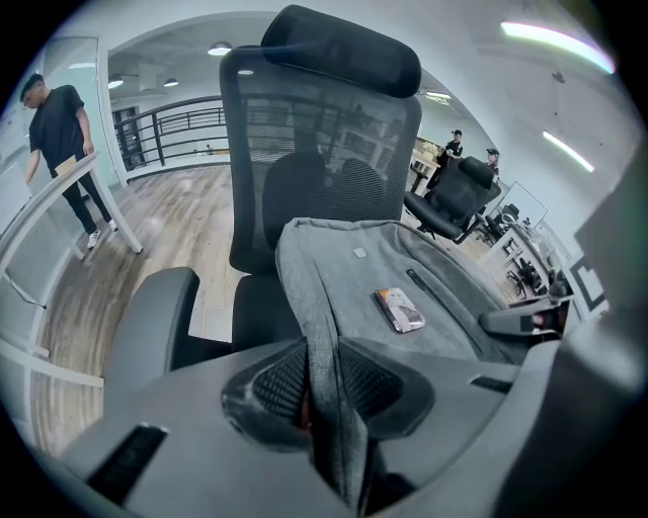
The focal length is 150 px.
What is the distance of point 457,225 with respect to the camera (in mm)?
1051

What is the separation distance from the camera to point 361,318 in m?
0.15

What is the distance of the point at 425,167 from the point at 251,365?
2.53 m

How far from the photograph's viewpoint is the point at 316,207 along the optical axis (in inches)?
13.35

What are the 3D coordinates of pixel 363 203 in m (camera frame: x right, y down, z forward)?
(0.103, -0.148, 0.373)

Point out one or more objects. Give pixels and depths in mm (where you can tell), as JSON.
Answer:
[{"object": "person", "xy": [61, 133]}, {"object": "mesh backrest", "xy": [305, 133]}, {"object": "bag", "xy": [365, 284], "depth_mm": 193}]

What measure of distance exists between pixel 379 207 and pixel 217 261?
966 millimetres

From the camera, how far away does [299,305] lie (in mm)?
132

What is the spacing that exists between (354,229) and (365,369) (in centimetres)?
24.3

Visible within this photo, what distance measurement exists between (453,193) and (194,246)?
2084 mm

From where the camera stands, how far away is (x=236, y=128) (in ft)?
0.70

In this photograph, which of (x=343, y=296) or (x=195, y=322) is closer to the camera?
(x=343, y=296)

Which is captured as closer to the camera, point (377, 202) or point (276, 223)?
point (276, 223)

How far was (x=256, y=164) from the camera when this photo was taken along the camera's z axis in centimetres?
25.7

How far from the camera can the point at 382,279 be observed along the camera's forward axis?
0.21m

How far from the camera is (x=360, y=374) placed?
0.260ft

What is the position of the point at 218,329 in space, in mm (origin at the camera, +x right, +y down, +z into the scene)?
(-520, 336, 630)

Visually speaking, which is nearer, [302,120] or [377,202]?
[302,120]
